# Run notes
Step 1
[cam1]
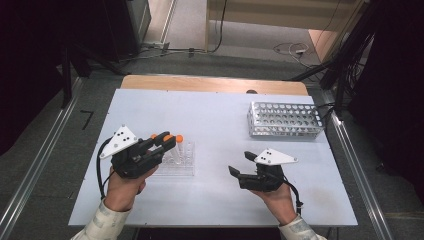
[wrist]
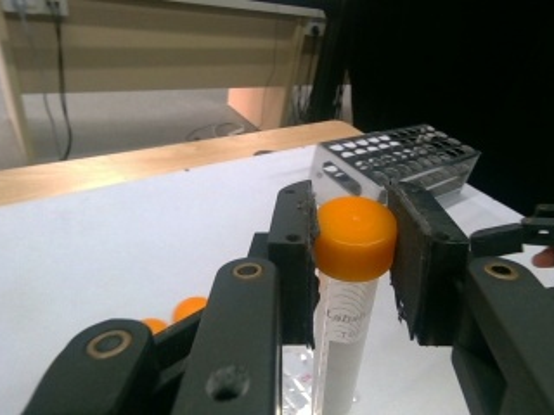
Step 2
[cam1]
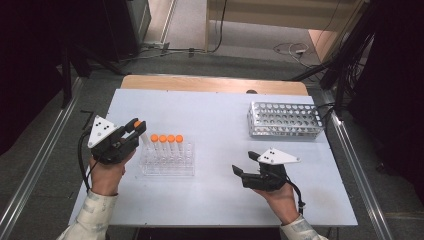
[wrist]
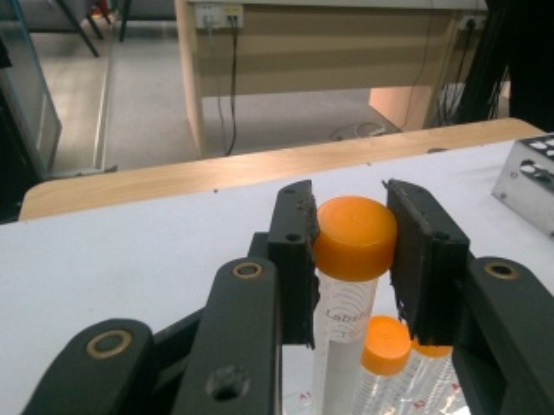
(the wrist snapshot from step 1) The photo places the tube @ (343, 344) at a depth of 13 cm.
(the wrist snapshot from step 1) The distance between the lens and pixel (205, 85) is 170 cm.
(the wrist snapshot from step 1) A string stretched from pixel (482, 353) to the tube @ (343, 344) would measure 6 cm.
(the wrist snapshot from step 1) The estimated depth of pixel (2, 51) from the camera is 129 cm.
